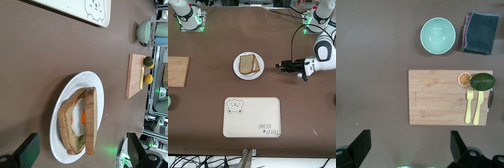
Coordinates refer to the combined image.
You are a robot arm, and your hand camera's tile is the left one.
The distance between the camera and the egg slice at (78,118) comes out to thirteen inches.
Seen from the wrist camera, the egg slice at (78,118) is offset from the fingertips by one inch left.
